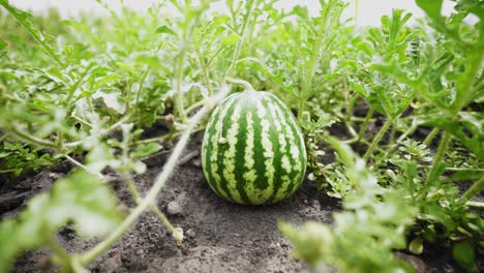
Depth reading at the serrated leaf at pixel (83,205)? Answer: 17.2 inches.
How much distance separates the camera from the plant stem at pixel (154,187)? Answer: It's roughly 22.8 inches from the lens.
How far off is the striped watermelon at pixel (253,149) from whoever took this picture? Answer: Around 32.3 inches.
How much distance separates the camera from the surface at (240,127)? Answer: It's 32.8 inches away.
